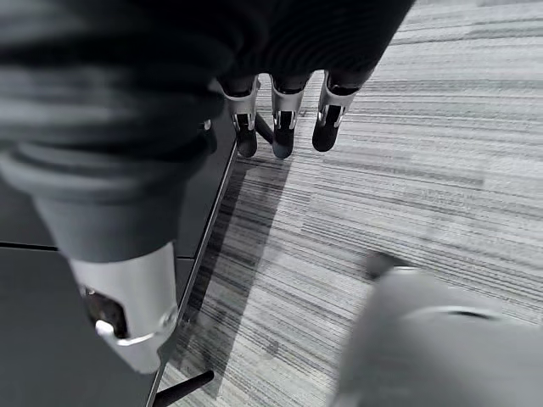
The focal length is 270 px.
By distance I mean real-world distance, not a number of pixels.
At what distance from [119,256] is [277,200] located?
69.3cm

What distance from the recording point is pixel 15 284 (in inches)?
11.58

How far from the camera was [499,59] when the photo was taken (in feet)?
1.785

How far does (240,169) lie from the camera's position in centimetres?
84.6

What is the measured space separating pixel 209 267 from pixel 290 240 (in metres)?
0.284

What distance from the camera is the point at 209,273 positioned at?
2.687 feet

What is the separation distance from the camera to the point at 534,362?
0.478 feet

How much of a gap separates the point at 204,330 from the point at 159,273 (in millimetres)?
788

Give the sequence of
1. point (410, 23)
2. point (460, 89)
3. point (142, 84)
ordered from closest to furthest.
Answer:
point (142, 84) < point (460, 89) < point (410, 23)

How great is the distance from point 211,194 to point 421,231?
0.435 m

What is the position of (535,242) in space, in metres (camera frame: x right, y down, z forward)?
(0.482, 0.044, 0.460)

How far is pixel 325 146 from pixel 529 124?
0.585 metres

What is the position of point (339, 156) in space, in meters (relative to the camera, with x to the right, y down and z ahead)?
(0.208, -0.154, 0.681)

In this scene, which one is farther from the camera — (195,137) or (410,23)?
(410,23)

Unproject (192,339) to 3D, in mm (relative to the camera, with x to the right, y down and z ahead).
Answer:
(-197, 366, 800)

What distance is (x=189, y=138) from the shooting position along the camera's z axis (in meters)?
0.066

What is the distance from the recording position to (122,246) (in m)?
0.063

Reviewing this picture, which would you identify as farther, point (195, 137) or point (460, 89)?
point (460, 89)

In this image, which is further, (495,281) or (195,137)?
(495,281)

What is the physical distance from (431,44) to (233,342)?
0.883m

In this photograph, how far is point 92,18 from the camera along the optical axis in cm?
4.1

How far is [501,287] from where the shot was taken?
472 mm

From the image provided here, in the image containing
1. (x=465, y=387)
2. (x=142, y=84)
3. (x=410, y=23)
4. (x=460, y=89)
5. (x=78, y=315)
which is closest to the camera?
(x=142, y=84)
